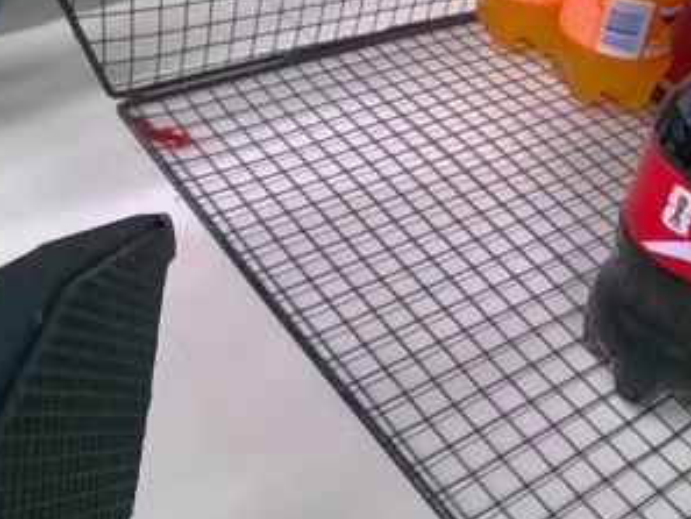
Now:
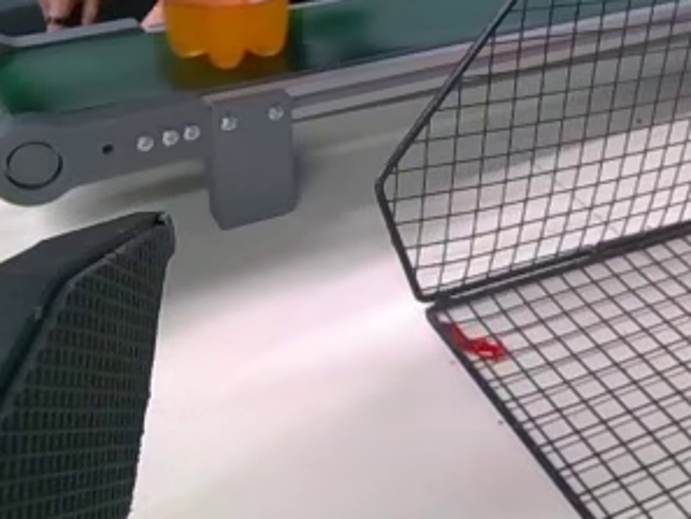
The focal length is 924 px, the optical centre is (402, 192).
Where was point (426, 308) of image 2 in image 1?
[118, 104]
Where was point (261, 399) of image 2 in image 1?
out of view
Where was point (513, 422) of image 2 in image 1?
[190, 199]
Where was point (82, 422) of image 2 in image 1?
on the gripper
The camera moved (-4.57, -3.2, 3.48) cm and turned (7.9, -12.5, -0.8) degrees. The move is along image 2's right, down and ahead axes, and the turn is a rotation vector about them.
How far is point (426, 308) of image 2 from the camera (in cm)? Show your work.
Same point in image 1: (118, 104)
Lens distortion: small
Without the rotation = (118, 104) rotated by (-7.9, 12.5, 0.8) degrees = (329, 231)
Shift in x = 329 - 426 = -97 px
Pixels from centre = 329 - 402 = -73 px
Depth = (focal length * move right - pixels from centre * move ahead) / shift = (924 * (-4.57) - (-73) * 3.48) / (-97) = (-4222.68 - (-254.04)) / (-97) = -3968.64 / (-97) = 40.9 cm
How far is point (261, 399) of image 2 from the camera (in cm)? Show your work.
Same point in image 1: out of view, so can't triangulate
Estimated depth: about 35.8 cm
